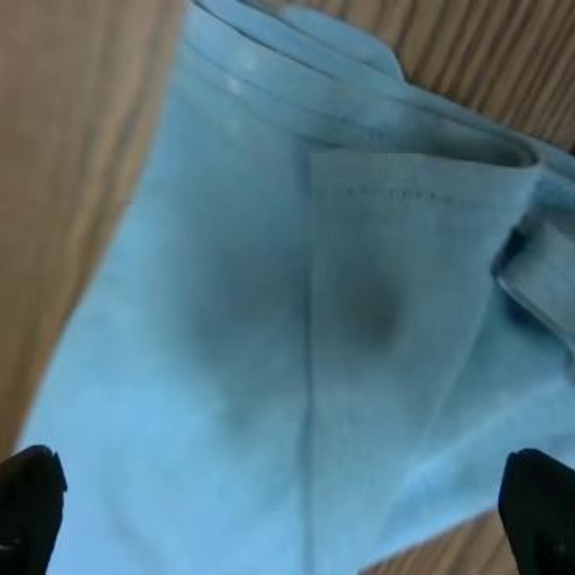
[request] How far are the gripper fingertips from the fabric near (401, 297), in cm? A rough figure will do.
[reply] It's 6 cm.
